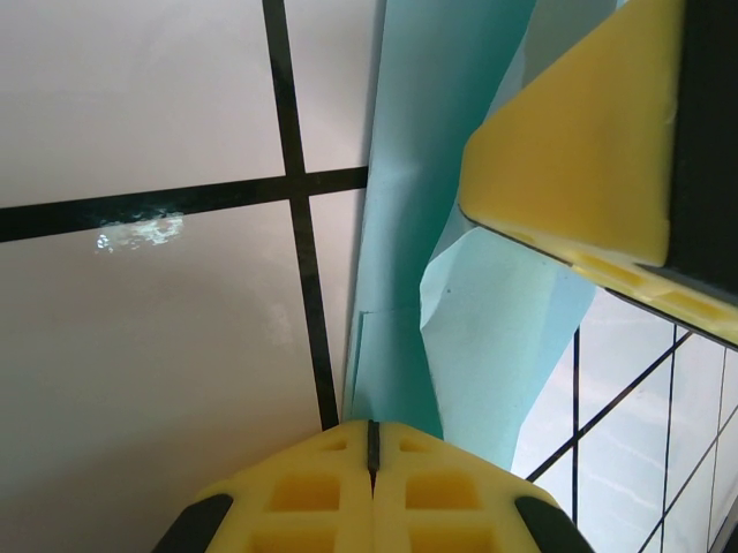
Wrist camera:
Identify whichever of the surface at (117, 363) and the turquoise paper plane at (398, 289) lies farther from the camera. The turquoise paper plane at (398, 289)
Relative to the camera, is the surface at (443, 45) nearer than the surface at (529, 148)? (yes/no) No
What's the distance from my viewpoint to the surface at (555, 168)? 63 millimetres
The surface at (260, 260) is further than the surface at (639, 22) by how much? 23 millimetres
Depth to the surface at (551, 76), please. 65 millimetres
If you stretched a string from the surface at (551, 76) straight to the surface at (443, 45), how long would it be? 39 millimetres
